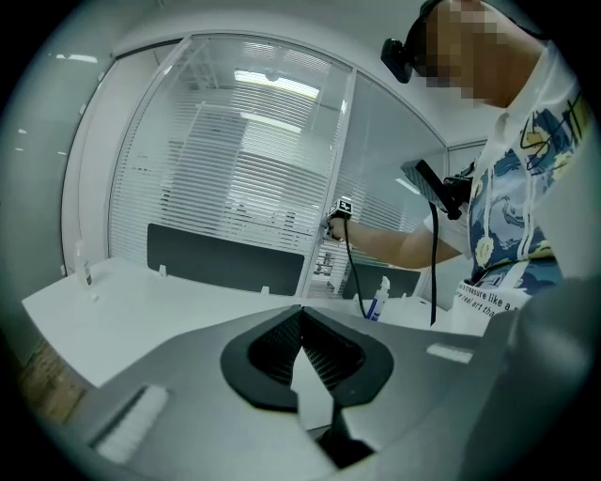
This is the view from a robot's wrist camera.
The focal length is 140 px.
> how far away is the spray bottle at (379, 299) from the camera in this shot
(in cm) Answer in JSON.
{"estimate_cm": 59.1}
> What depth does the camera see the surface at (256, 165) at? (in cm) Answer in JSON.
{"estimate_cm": 61.7}
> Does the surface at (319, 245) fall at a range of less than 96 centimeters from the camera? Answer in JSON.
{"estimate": true}
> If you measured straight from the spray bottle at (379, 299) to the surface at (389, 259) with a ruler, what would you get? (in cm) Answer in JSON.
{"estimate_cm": 32.7}
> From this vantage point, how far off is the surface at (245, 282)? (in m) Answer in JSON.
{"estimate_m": 0.653}
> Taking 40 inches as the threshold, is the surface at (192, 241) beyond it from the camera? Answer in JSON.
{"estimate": false}
